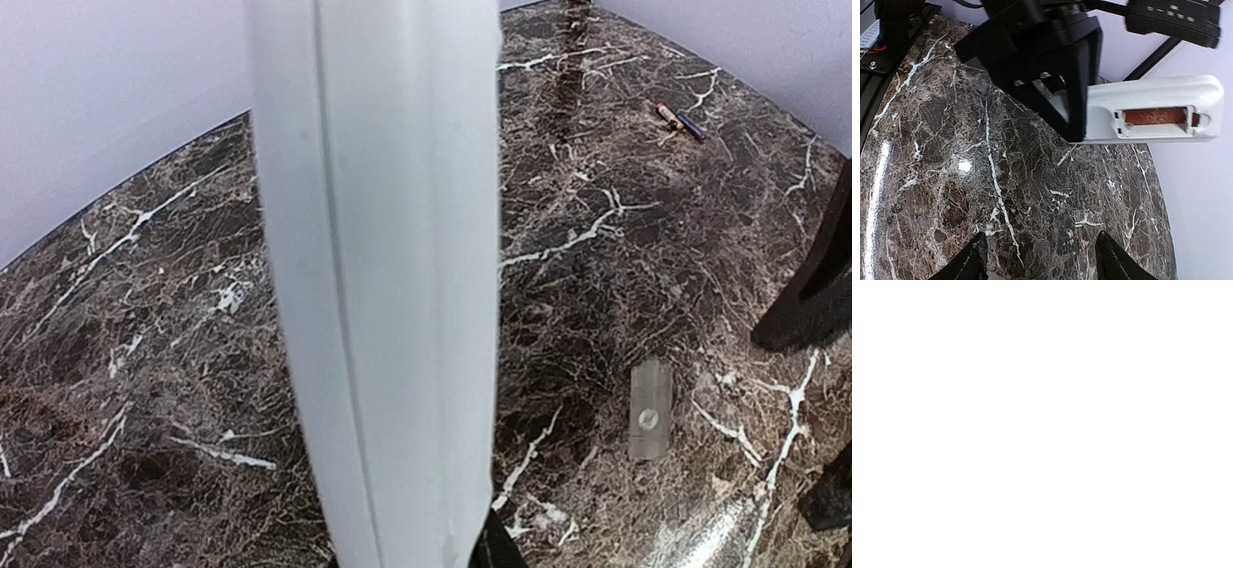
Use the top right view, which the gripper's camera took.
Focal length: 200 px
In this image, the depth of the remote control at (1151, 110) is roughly 4.8in.
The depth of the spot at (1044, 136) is 14.9in.
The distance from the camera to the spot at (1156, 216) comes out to 17.4in.
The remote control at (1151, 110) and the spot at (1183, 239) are 22.0in apart.
